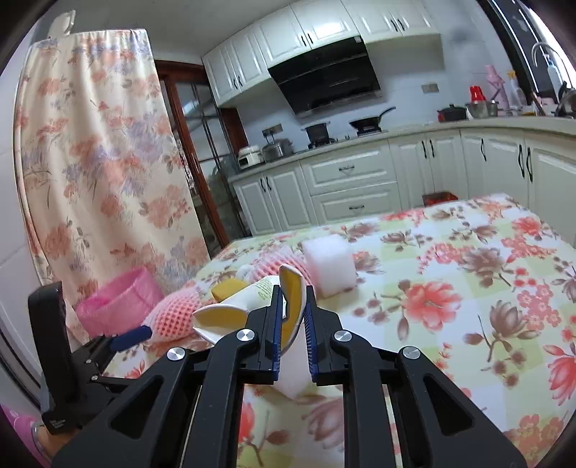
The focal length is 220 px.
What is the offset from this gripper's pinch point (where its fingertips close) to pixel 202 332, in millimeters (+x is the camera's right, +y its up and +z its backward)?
(-64, -32, -13)

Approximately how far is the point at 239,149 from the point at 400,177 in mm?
1788

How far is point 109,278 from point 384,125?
226.3 cm

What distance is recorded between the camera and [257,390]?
0.605 ft

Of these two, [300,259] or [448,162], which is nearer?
[300,259]

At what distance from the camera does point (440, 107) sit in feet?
4.749

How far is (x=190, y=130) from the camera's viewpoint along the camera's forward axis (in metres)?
1.938

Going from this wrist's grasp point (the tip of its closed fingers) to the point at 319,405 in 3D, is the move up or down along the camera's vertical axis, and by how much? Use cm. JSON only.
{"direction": "down", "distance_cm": 10.9}

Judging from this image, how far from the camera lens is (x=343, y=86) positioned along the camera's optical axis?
1628 mm

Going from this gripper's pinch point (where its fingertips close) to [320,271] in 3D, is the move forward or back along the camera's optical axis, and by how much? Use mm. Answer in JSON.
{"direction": "forward", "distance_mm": 145}

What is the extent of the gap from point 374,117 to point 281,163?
88.7cm

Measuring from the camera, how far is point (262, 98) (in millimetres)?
2131

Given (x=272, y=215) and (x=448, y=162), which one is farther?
(x=272, y=215)

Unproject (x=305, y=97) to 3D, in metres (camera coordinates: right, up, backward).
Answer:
(0.156, 1.337, -1.812)

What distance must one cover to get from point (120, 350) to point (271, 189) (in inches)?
74.73

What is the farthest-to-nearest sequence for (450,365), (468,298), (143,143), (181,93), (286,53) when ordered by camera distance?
(181,93) > (286,53) > (143,143) > (468,298) > (450,365)

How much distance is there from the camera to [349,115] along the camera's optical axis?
1870mm

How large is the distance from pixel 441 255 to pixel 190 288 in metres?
0.407

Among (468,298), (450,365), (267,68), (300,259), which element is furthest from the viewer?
(267,68)

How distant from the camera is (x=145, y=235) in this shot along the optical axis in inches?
24.93

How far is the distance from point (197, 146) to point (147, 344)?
2.190 metres

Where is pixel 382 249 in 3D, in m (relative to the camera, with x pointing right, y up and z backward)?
(0.159, -0.020, -0.355)

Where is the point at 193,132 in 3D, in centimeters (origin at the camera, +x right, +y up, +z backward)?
(-99.6, 109.9, -197.8)

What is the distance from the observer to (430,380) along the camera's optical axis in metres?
0.049

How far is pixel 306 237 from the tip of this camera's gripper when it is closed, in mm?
390

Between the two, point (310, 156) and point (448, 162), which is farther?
point (310, 156)

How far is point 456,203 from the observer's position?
40.5cm
